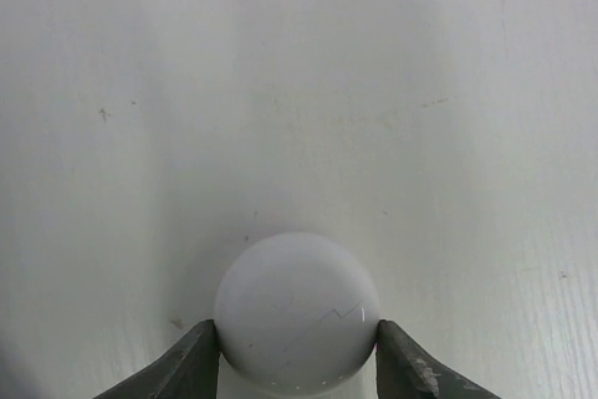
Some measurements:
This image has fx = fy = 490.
narrower than 20 mm, the round white charging case?
Options: Yes | No
Answer: No
What's the camera depth reading for the round white charging case?
Options: 133 mm | 240 mm
Answer: 133 mm
